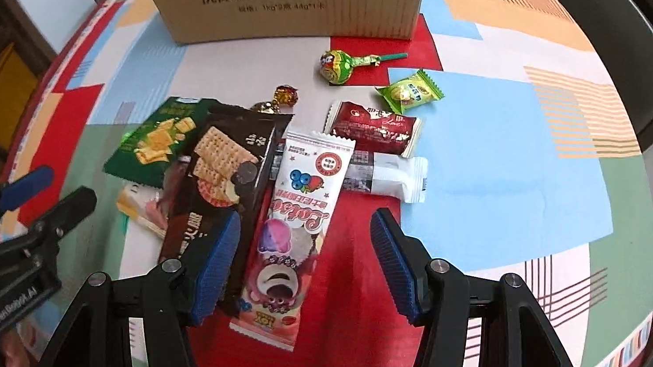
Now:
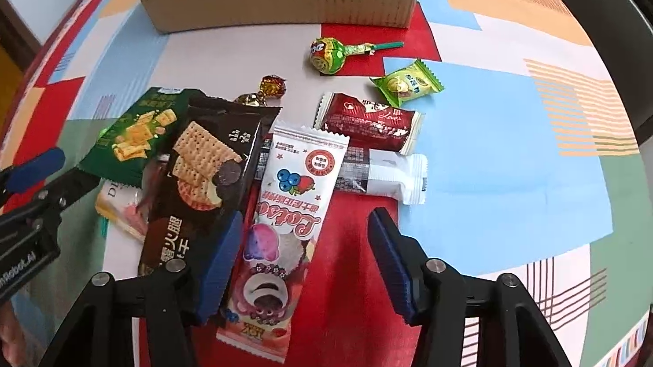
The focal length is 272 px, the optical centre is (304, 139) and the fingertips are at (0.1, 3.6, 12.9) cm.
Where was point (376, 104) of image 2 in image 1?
[380, 112]
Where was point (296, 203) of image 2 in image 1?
[306, 200]
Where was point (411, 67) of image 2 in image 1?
[413, 76]
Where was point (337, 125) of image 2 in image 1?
[345, 130]
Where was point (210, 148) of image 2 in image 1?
[229, 151]
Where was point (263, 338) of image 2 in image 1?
[273, 326]
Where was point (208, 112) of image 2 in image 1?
[226, 118]
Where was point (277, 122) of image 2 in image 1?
[290, 128]
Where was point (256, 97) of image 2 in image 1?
[270, 105]
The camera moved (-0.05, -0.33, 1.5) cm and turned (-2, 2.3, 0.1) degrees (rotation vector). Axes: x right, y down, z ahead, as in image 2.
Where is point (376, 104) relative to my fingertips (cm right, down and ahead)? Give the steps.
Same point in image 1: (380, 112)
Lens distortion: small
With the camera's turn undone = (380, 112) rotated by (2, -2.3, -0.1) degrees = (369, 103)
Parallax in x = 369 − 376 = -7 px, too small to triangulate
Estimated depth ≈ 15.2 cm
Right of the camera = (x − centre x) × depth / focal length = (376 − 304) × 15.2 / 272 = 4.0 cm
Down from the camera = (y − centre y) × depth / focal length = (104 − 139) × 15.2 / 272 = -2.0 cm
From the fingertips = (right, down, depth) − fingertips = (4.0, -2.0, 15.2) − (0.1, 3.6, 12.9) = (3.9, -5.6, 2.3) cm
Between the fingers? no
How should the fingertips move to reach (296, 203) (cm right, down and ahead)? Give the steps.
Same point in image 1: (306, 200)
Lens distortion: small
With the camera's turn undone = (306, 200) rotated by (2, -2.3, -0.1) degrees = (295, 190)
Parallax in y = 190 − 203 = -13 px
Pixels from centre = 190 − 139 = 51 px
Depth = (focal length × move down − pixels from centre × move ahead) / parallax = (272 × (-0.33) − 51 × 1.5) / (-13) = (-89.76 − 76.5) / (-13) = -166.26 / (-13) = 12.8 cm
Right of the camera = (x − centre x) × depth / focal length = (296 − 304) × 12.8 / 272 = -0.4 cm
Down from the camera = (y − centre y) × depth / focal length = (203 − 139) × 12.8 / 272 = 3.0 cm
From the fingertips = (right, down, depth) − fingertips = (-0.4, 3.0, 12.8) − (0.1, 3.6, 12.9) = (-0.5, -0.6, -0.1) cm
Between the fingers? yes
